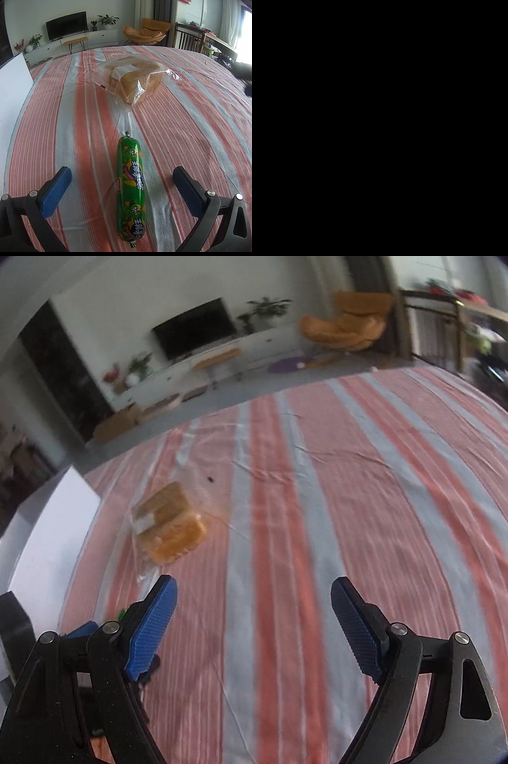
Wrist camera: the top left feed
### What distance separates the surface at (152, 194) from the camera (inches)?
It's roughly 3.9 inches from the lens.

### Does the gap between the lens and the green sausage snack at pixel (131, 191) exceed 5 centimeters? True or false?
true

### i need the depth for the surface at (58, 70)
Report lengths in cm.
27.4 centimeters, roughly.

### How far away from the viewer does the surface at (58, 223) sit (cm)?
Its depth is about 7.3 centimeters.

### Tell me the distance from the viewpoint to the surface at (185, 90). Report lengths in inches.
It's about 8.2 inches away.

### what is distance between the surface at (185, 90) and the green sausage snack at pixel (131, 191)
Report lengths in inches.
I'd say 8.2 inches.

